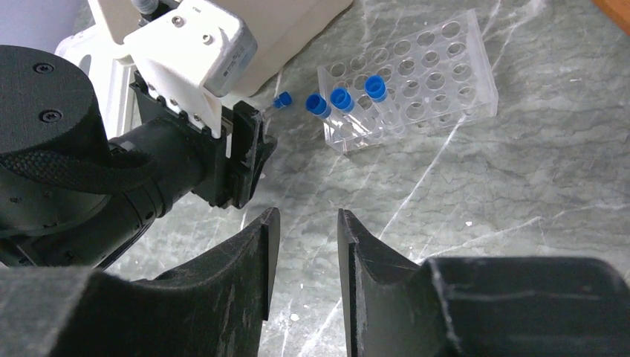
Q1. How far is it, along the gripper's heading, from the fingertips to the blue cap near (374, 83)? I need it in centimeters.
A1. The blue cap near (374, 83) is 10.0 cm ahead.

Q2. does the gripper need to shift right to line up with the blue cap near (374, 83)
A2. Yes.

